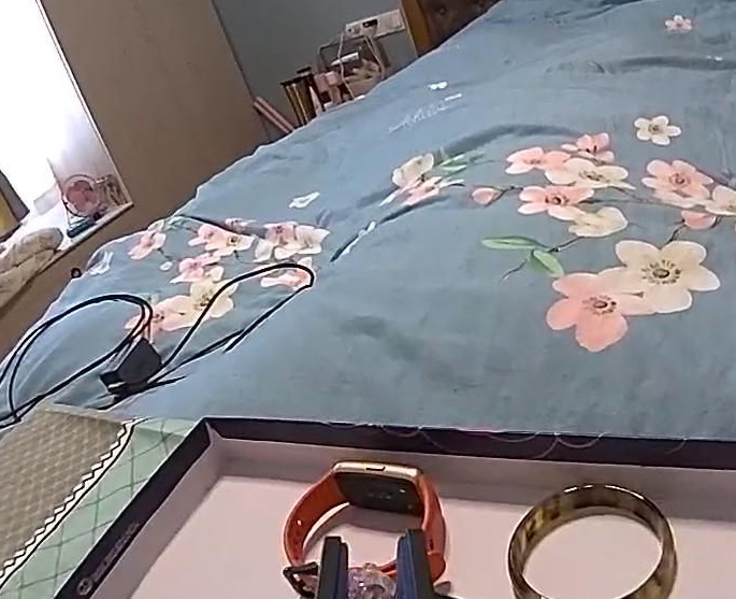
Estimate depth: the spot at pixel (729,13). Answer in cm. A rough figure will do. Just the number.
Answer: 132
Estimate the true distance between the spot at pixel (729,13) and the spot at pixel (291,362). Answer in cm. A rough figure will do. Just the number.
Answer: 143
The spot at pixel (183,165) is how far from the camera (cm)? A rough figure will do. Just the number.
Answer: 267
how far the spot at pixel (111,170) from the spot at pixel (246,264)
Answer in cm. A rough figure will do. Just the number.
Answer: 177
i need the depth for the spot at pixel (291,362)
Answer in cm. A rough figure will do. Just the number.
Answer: 55
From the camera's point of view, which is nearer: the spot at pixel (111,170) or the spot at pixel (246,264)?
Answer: spot at pixel (246,264)
